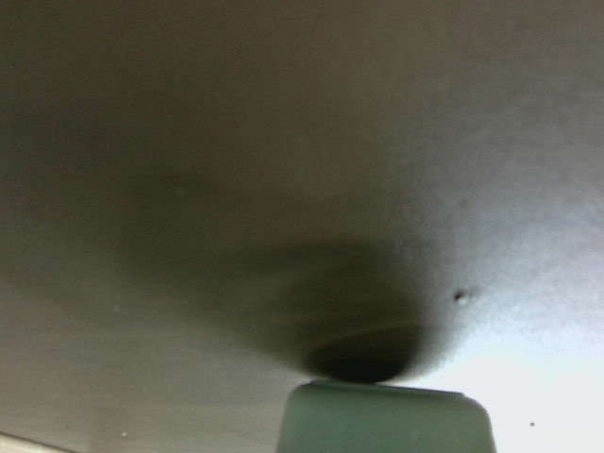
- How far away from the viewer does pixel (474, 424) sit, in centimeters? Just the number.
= 10.2
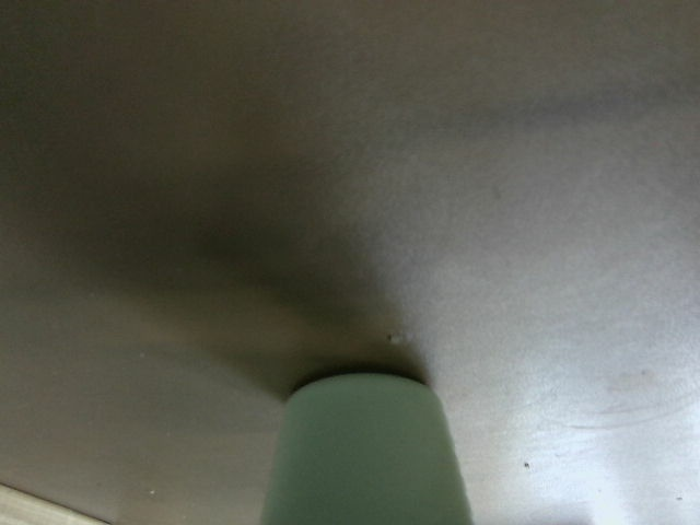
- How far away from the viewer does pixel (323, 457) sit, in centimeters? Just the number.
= 14.1
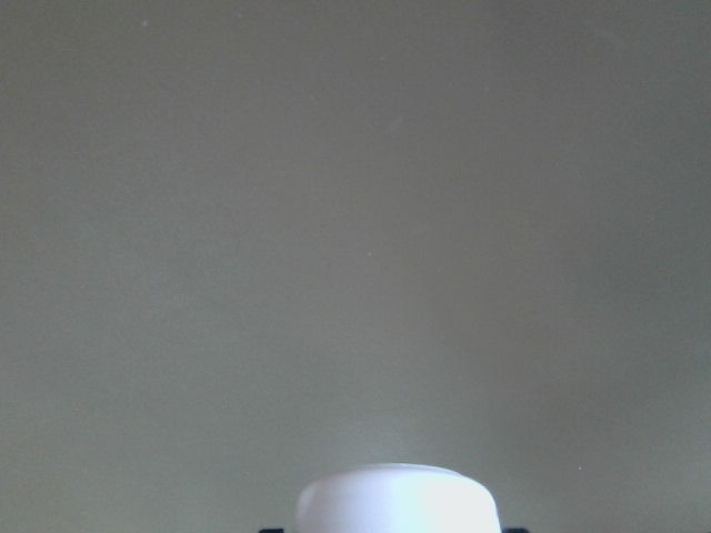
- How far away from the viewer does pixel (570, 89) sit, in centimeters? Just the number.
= 20.0
